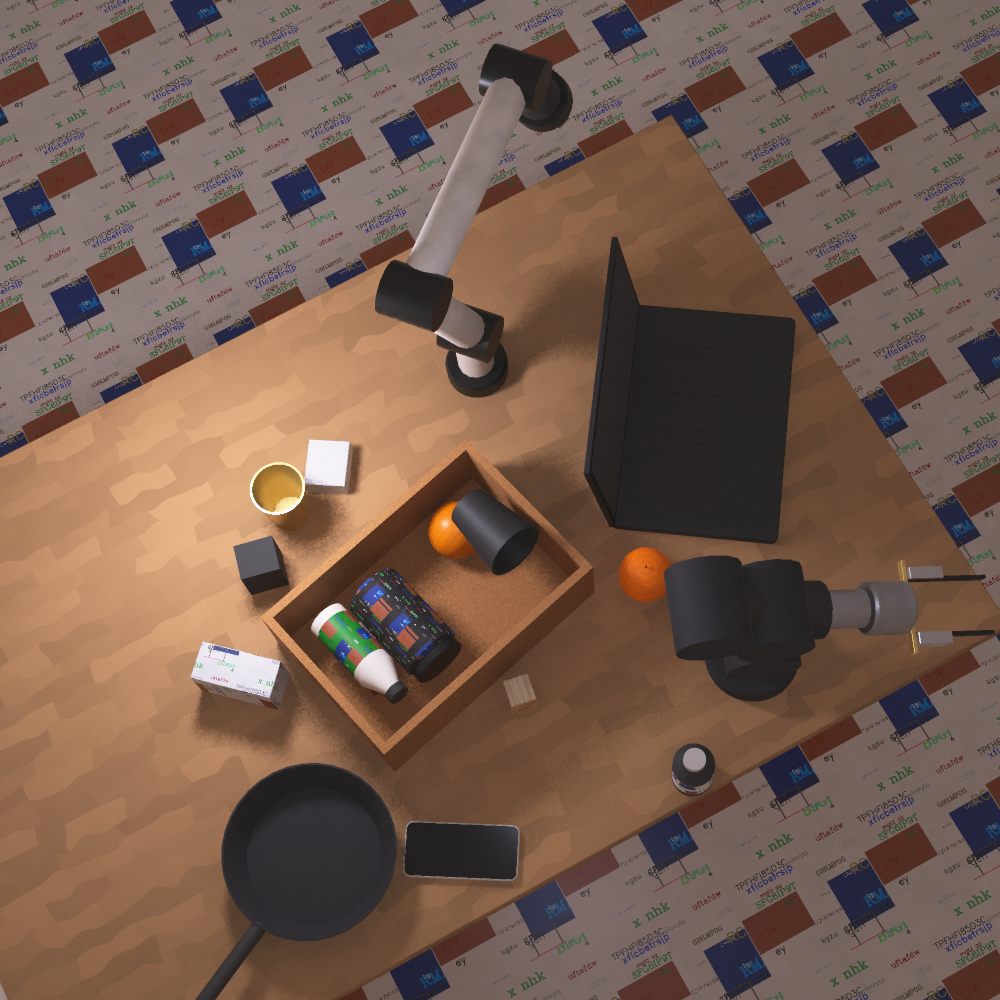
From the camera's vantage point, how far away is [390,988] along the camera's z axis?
3094 mm

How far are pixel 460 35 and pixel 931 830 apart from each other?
5.796 feet

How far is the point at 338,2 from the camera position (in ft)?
12.255

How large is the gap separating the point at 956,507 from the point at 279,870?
1.422 meters

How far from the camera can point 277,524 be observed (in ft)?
8.841

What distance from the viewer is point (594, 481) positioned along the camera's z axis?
2523 mm

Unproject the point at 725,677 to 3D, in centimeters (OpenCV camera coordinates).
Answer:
(31.1, 24.5, 257.6)

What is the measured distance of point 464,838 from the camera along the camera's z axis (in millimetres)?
2554

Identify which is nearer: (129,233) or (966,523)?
(966,523)

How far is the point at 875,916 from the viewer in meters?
3.080

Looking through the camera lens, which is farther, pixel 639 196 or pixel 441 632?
pixel 639 196

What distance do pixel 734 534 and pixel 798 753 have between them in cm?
66.0

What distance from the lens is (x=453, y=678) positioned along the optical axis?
2.635 meters

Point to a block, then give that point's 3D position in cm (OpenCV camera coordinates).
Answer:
(261, 565), at (-33.6, 9.2, 263.1)

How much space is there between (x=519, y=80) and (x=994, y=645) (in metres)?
1.400

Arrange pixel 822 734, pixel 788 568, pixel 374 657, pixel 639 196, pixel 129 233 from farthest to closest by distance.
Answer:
pixel 129 233 > pixel 822 734 > pixel 639 196 > pixel 374 657 > pixel 788 568

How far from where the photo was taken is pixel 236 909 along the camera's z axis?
255.1 centimetres

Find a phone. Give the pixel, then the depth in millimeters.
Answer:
(461, 851), 2548 millimeters

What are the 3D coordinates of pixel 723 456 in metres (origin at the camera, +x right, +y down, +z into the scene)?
(0.324, -0.063, 2.707)
